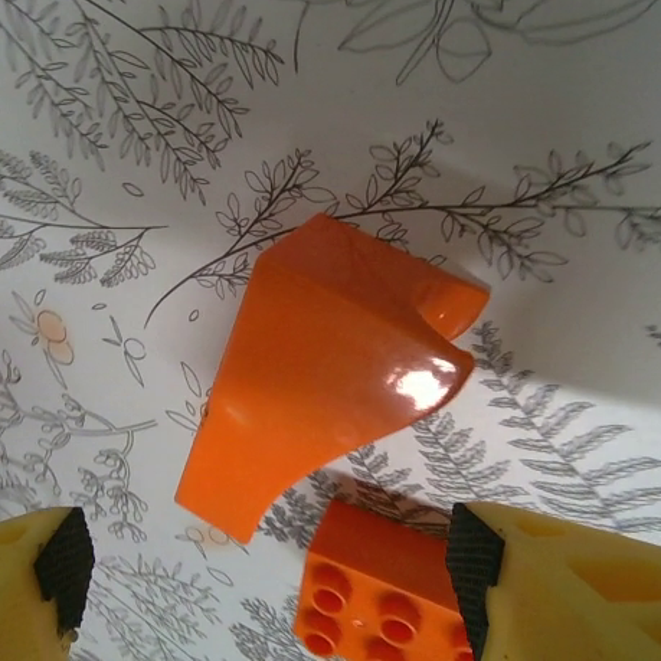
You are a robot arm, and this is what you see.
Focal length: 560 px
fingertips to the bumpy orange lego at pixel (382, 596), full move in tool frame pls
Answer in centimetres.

2.6 cm right / 3.9 cm down / 1.7 cm forward

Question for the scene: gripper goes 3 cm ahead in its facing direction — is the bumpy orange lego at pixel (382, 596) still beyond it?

No

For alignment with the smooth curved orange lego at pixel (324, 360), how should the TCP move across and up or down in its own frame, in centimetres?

0.9 cm right / 2.5 cm up

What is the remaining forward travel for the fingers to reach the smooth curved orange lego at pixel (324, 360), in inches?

0.5 in

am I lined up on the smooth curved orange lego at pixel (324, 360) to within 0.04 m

Yes

